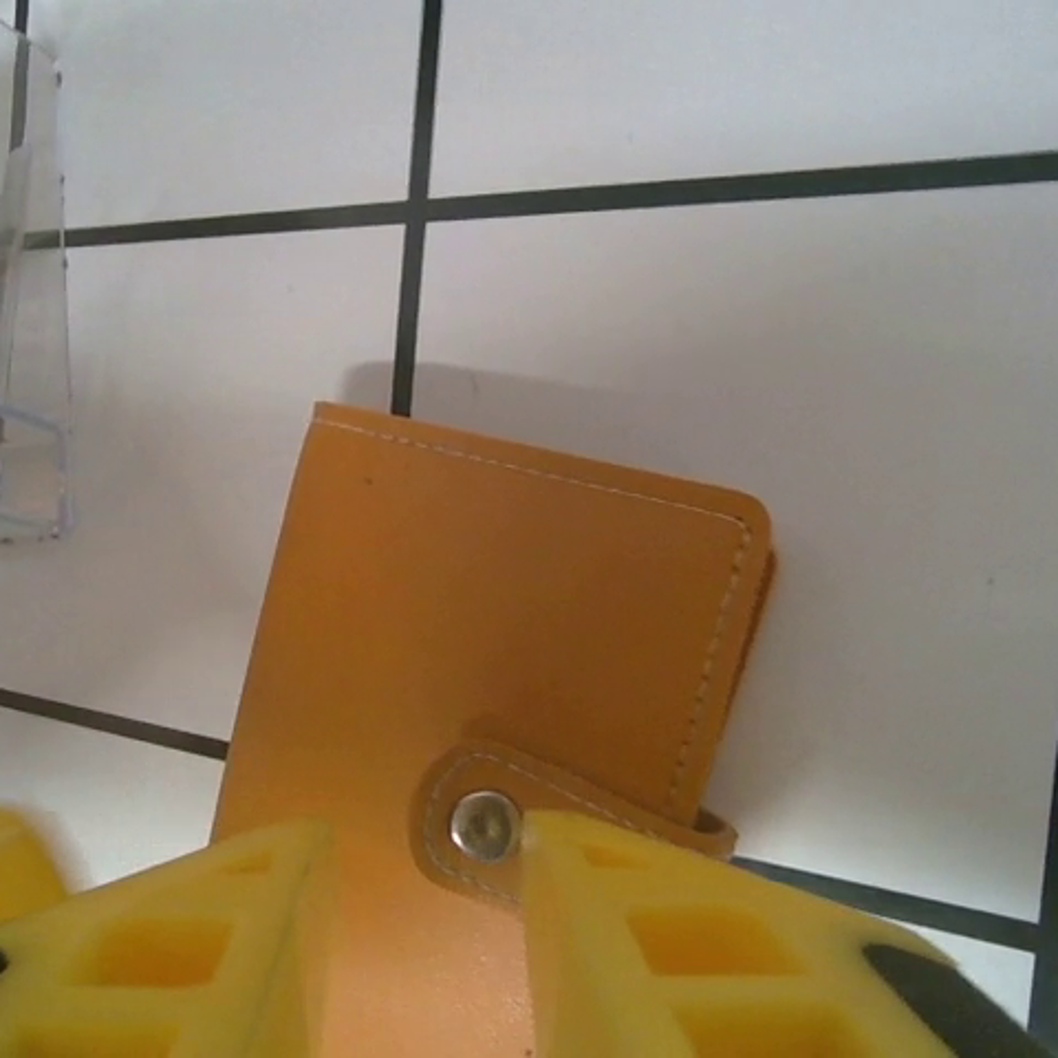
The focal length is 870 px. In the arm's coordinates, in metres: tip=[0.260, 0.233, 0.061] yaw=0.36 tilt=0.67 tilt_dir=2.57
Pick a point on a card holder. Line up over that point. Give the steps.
Card holder: pixel (499, 629)
Where the gripper would land: (514, 800)
Error right in the picture ≈ -0.003 m
Error up in the picture ≈ 0.024 m
Picture right, in the arm's axes = (cos(yaw), sin(yaw)) = (cos(0.36), sin(0.36)) = (0.936, 0.352)
Picture up, in the arm's axes = (-sin(yaw), cos(yaw)) = (-0.352, 0.936)
Move = error right · picture right + error up · picture up = -0.003 · (0.936, 0.352) + 0.024 · (-0.352, 0.936) = (-0.011, 0.021) m
New position = tip + move = (0.260, 0.233) + (-0.011, 0.021) = (0.249, 0.254) m
Length of the move = √((-0.011)² + 0.021²) = 0.024 m
Lined up before the move (within 0.02 m)? 0.024 ≥ 0.02, so no
